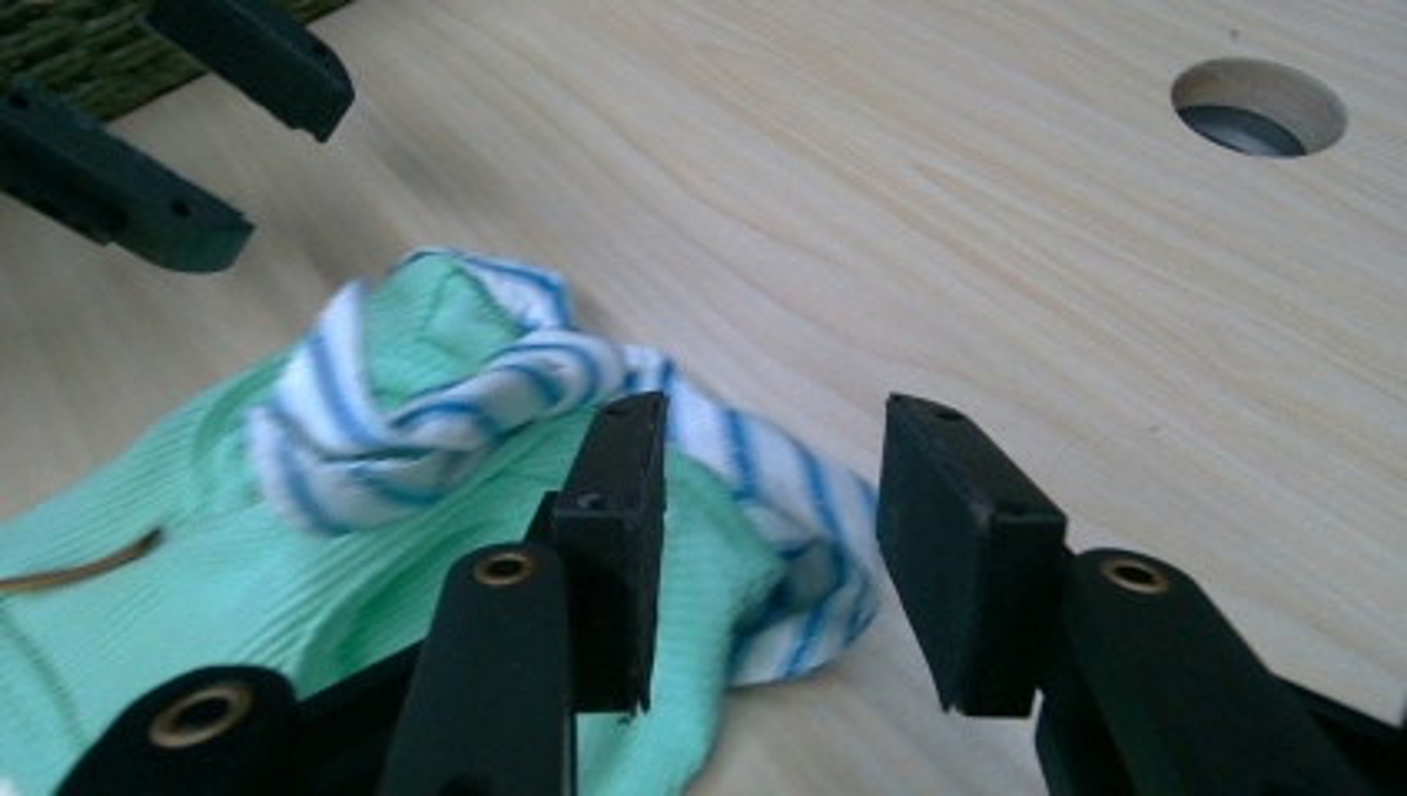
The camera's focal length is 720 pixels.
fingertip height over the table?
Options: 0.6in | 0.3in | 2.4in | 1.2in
2.4in
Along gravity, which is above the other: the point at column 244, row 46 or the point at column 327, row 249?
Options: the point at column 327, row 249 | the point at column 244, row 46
the point at column 244, row 46
